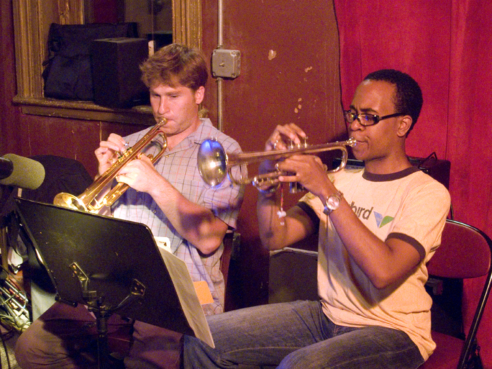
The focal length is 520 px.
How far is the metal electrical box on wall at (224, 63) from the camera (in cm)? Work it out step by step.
Edges: (226, 49), (226, 77)
Physical size ≈ 16.6 cm
Size in the image = 77 - 49 = 28 px
Distance from the camera = focal length * physical size / size in the image = 520 * 16.6 / 28 = 308.3 cm
